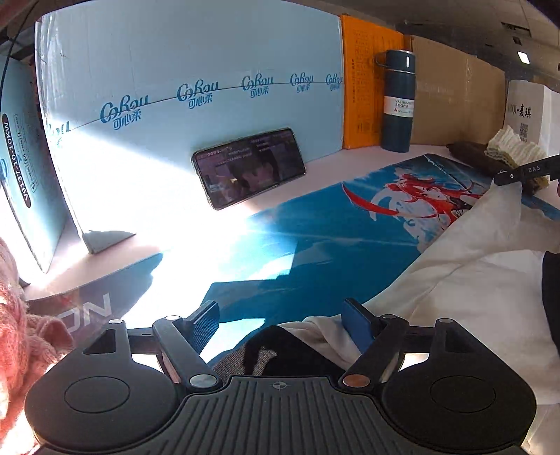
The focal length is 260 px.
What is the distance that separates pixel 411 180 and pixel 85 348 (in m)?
0.411

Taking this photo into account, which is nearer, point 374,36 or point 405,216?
point 405,216

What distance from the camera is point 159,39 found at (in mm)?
187

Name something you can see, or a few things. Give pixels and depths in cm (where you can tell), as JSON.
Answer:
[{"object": "white garment", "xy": [466, 280]}, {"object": "pink knit", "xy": [21, 333]}, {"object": "blue anime desk mat", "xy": [314, 238], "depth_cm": 24.0}]

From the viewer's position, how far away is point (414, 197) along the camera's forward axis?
30.2 cm

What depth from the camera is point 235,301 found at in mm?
181

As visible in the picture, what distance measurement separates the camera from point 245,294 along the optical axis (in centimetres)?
18.6

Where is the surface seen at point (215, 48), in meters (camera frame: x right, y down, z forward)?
(-0.076, -0.223, 0.235)

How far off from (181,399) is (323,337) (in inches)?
3.89

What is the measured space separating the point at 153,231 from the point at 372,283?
0.231 meters

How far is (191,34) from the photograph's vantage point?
20.7 cm

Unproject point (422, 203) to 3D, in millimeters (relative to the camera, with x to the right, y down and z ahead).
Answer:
(177, -47, 290)

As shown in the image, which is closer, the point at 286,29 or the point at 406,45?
the point at 286,29

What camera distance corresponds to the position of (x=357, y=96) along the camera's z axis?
445 mm

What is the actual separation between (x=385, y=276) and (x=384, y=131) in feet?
1.371

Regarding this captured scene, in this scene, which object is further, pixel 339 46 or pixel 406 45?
pixel 406 45

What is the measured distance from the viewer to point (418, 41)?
0.400m

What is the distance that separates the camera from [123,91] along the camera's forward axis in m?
0.192
